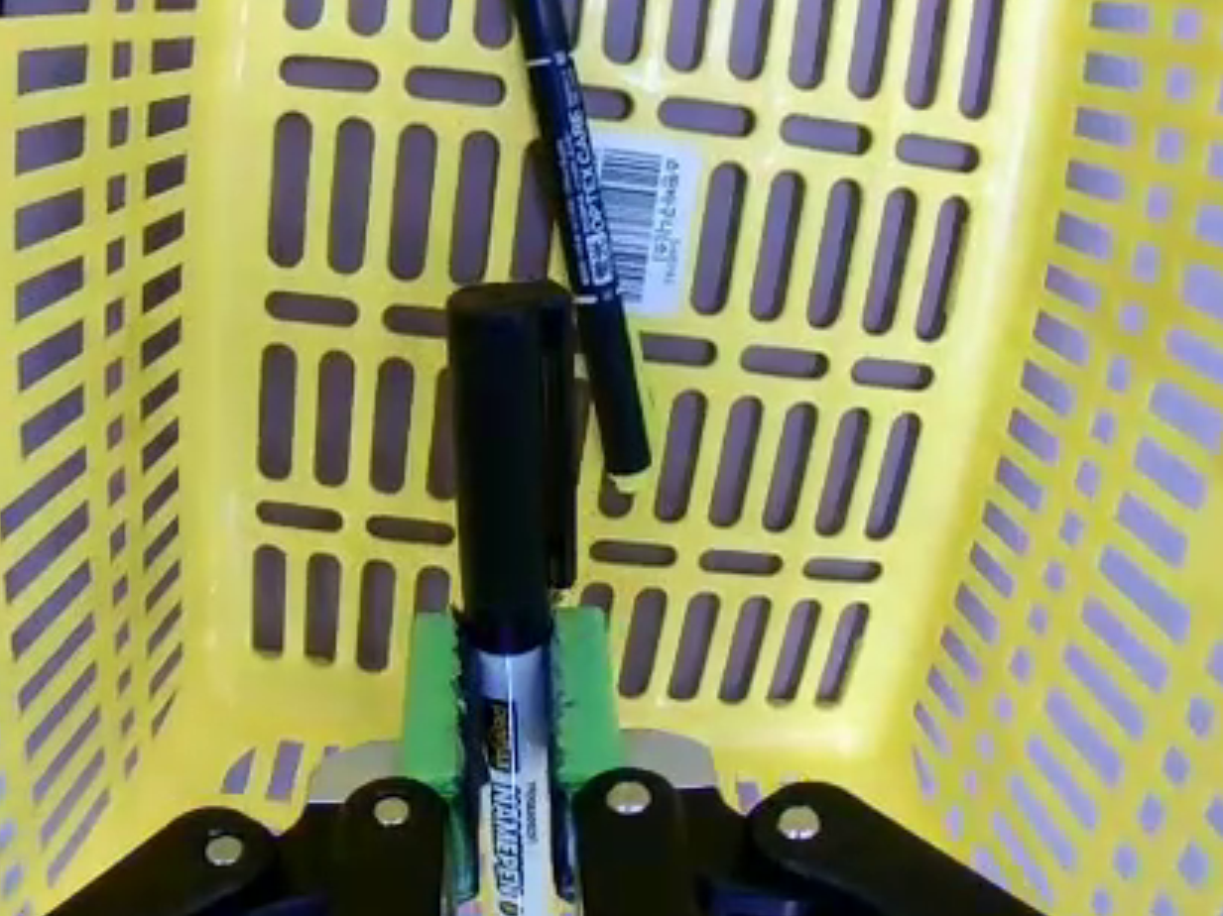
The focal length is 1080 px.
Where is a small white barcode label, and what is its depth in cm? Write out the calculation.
Location: (650, 176)
Edges: (647, 135), (647, 313)
Span in pixels = 313 - 135 = 178 px
True span: about 4.0 cm
Distance from the camera = focal length * true span / span in pixels = 1080 * 4.0 / 178 = 24.3 cm
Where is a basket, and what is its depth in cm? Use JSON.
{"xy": [31, 120], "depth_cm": 15.5}
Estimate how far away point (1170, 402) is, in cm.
17.8
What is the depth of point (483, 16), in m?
0.223
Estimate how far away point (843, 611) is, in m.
0.267
